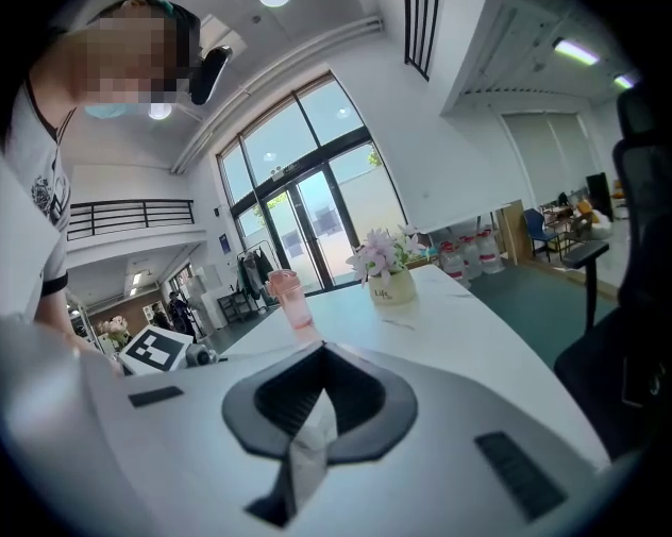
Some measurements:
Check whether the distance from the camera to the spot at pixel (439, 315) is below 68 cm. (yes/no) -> Yes.
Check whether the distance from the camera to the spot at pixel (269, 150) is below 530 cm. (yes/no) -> Yes.
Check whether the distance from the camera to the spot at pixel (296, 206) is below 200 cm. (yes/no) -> No.
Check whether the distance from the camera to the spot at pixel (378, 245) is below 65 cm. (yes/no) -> Yes.
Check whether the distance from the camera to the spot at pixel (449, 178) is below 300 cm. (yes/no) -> Yes.
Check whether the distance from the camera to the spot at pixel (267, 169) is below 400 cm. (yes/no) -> Yes.
